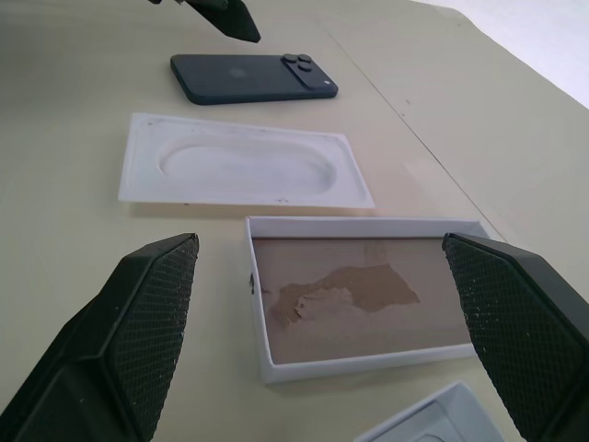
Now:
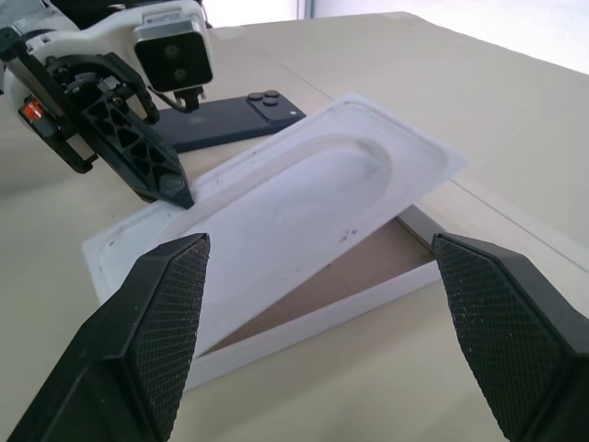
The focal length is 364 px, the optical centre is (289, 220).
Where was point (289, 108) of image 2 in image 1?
[323, 76]
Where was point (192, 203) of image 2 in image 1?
moved
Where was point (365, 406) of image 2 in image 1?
[334, 349]
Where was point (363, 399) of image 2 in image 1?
[334, 343]
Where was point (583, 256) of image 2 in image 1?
hidden
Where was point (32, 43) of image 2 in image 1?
out of view
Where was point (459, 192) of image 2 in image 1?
[458, 199]
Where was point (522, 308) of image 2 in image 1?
on the gripper
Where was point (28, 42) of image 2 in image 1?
out of view
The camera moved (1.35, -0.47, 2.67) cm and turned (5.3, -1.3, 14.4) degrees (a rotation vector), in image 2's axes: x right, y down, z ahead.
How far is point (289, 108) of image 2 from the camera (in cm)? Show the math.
Same point in image 1: (323, 76)
Lens distortion: small
Corrected for the turn = (323, 76) rotated by (-5.3, 1.3, -14.4) degrees = (298, 108)
Shift in x = 298 - 289 = 9 px, too small to triangulate
Depth ≈ 37.8 cm
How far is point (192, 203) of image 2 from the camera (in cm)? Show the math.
Same point in image 1: it moved, so can't triangulate
Depth ≈ 18.7 cm
